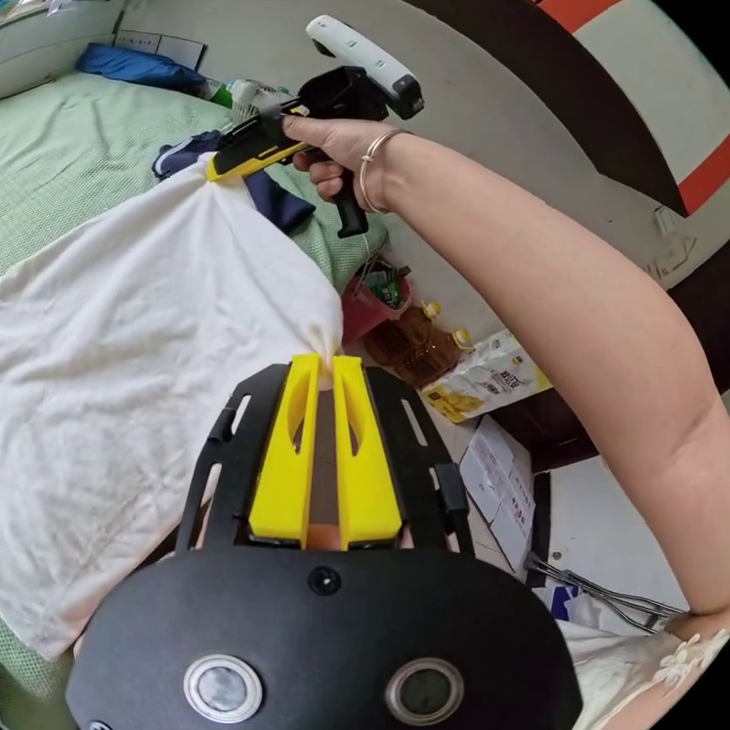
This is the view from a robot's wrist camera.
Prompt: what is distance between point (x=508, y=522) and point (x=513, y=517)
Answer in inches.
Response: Approx. 3.8 inches.

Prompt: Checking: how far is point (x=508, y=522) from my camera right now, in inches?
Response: Approx. 59.5 inches.

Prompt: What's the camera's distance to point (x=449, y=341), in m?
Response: Approx. 1.233 meters.

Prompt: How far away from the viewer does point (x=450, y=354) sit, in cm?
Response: Approx. 125.9 centimeters.

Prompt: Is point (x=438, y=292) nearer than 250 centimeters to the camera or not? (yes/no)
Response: Yes.

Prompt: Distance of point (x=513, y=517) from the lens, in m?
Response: Approx. 1.575 meters.

